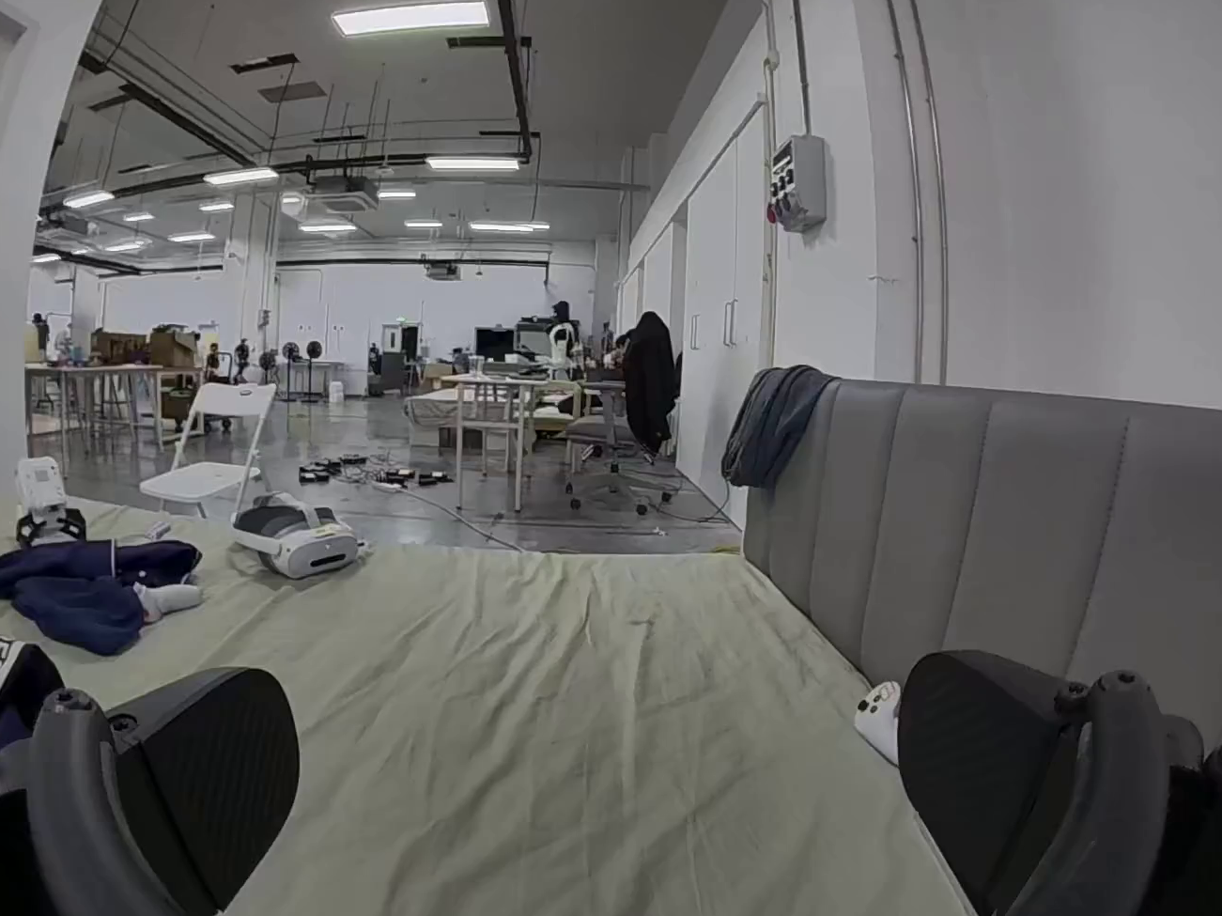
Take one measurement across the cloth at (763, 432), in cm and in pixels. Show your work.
Real size ≈ 23.9 cm
Edges: (734, 485), (801, 365)
Size in pixels = √((801 - 734)² + (485 - 365)²) = 137 px
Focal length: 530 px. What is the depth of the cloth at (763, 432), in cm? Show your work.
Distance from the camera = focal length · real size / size in pixels = 530 · 23.9 / 137 = 92.5 cm
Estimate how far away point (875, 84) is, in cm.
158.2
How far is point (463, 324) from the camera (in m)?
5.840
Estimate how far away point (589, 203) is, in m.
6.072
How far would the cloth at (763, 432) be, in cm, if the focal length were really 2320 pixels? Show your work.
Distance from the camera = focal length · real size / size in pixels = 2320 · 23.9 / 137 = 404.7 cm
